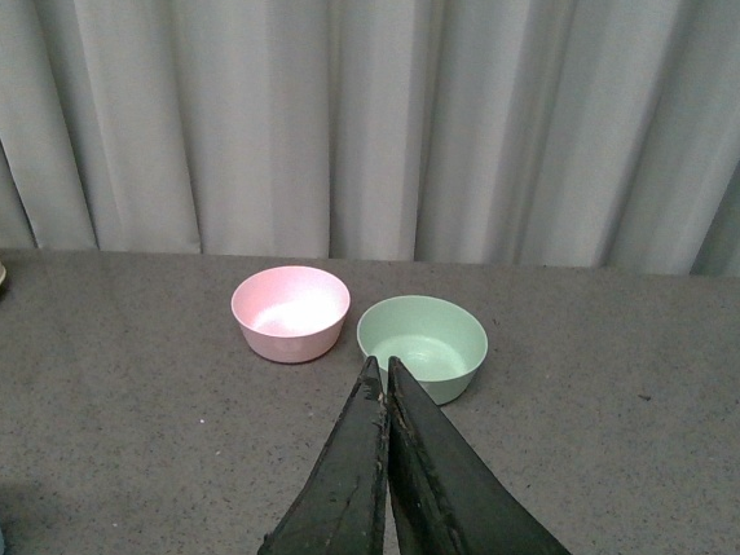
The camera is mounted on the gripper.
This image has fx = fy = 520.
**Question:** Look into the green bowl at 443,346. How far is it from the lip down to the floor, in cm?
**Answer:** 4.6

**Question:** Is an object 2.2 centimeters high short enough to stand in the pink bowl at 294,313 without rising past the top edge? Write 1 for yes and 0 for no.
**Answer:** 1

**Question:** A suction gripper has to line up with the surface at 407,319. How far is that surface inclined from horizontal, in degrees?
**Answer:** 71

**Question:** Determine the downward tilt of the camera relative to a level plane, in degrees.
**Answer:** 33

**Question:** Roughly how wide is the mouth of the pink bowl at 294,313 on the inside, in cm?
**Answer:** 11.6

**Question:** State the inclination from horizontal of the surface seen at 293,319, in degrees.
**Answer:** 7

